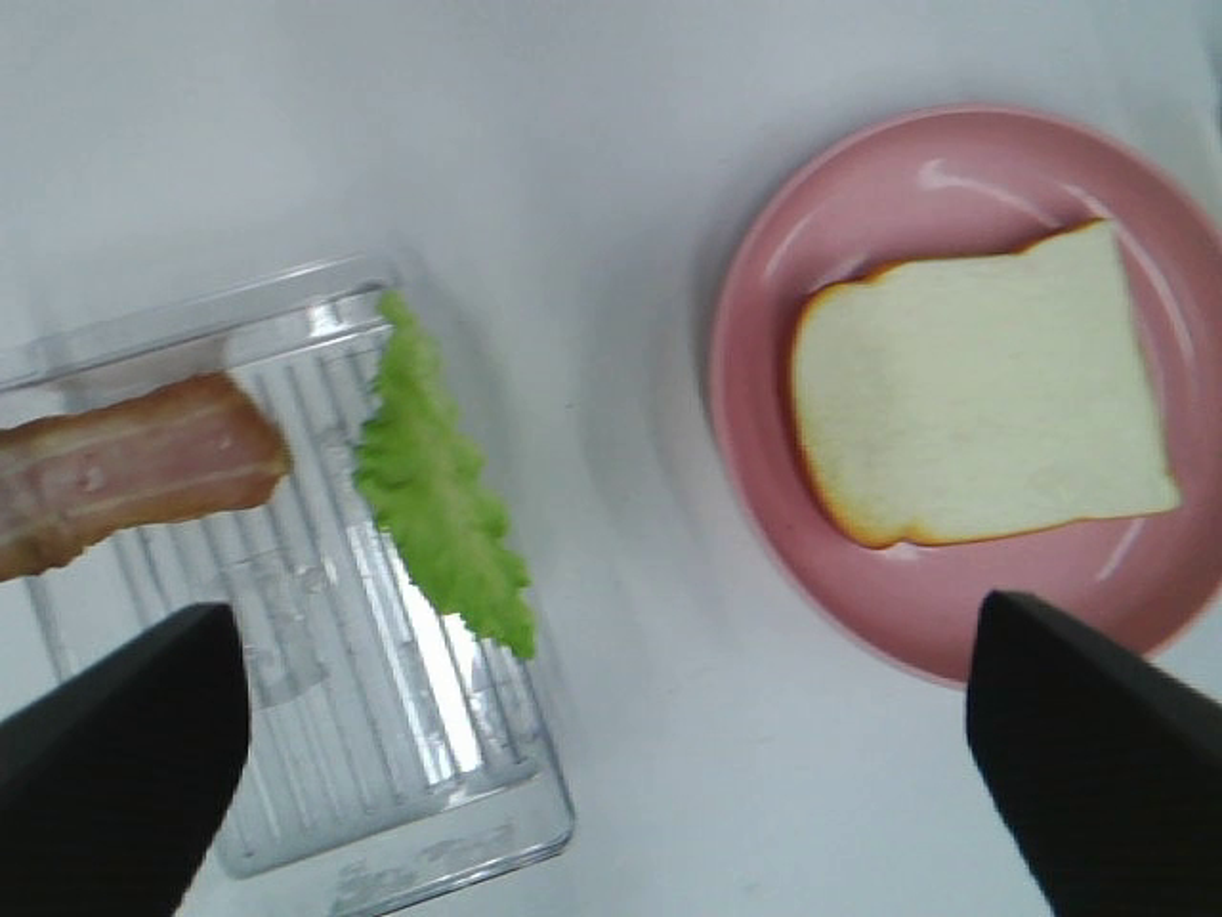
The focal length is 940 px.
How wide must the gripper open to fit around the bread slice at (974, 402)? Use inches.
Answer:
Something like 5.0 inches.
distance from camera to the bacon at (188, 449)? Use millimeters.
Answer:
331 millimeters from the camera.
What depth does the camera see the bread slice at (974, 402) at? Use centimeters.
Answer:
Estimated at 33.2 centimeters.
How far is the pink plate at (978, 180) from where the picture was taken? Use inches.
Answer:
Estimated at 14.1 inches.
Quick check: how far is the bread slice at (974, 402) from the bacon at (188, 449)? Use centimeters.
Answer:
Approximately 27.6 centimeters.
